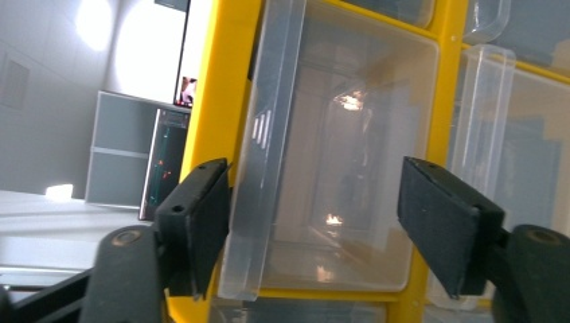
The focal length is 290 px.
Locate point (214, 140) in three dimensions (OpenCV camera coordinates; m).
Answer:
(-0.025, -0.008, 0.105)

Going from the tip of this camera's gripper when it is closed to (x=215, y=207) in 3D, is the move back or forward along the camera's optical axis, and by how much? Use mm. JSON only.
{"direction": "back", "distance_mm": 36}

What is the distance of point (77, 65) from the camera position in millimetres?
2722

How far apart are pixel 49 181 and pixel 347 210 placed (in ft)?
10.282

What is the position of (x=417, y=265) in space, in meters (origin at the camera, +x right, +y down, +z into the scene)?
(0.059, 0.046, 0.129)

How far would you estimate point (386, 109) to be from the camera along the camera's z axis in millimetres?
129

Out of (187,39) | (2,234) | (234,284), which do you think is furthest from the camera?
(187,39)

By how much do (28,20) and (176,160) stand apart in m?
1.965

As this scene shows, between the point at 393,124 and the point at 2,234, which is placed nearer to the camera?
the point at 393,124

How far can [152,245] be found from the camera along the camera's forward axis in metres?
0.063

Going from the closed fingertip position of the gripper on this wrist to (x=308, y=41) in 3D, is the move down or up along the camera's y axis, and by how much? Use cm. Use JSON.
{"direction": "up", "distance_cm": 5.7}

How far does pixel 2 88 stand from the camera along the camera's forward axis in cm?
212.9

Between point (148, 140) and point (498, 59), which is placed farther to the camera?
point (148, 140)

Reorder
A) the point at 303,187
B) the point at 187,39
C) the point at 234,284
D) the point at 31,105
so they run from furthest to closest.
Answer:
the point at 31,105 → the point at 187,39 → the point at 303,187 → the point at 234,284

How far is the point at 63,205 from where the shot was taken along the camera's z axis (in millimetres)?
1715

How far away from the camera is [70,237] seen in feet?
3.661

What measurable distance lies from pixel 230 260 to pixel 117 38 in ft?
12.028

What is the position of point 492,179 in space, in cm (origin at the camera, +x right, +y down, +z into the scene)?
(9.1, 0.8, 12.8)

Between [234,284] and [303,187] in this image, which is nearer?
[234,284]

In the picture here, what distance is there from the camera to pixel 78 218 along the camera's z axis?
142.1cm

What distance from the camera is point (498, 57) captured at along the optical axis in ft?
0.416

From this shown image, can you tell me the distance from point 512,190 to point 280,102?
12.9cm

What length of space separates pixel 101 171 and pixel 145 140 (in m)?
0.303

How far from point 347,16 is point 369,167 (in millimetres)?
65

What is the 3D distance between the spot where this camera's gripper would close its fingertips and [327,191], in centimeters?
1.3

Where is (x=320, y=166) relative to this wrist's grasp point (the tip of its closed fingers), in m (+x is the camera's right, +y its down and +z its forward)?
(0.005, -0.006, 0.009)

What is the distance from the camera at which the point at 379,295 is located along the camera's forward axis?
0.420ft
